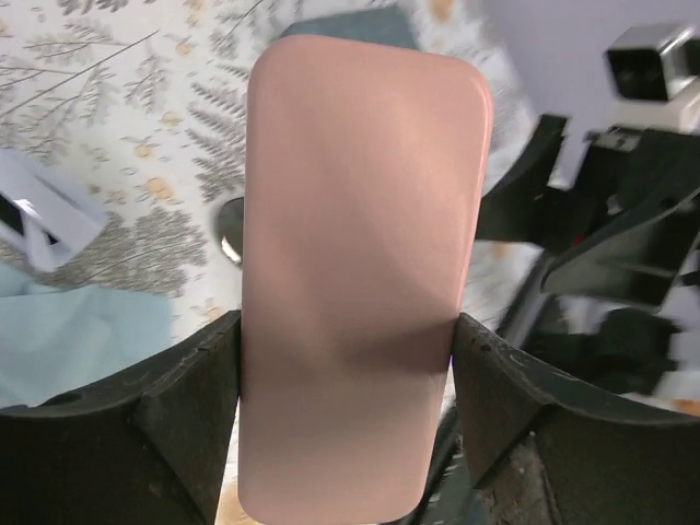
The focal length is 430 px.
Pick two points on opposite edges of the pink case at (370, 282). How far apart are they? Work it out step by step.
Physical span ~ 6.8 cm
Edge pixels: (243, 278), (463, 286)
Apparent span = sqrt((463 - 243)**2 + (286 - 278)**2) = 220 px
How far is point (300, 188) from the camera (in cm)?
12.1
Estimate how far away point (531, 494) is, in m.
0.079
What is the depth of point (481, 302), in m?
0.503
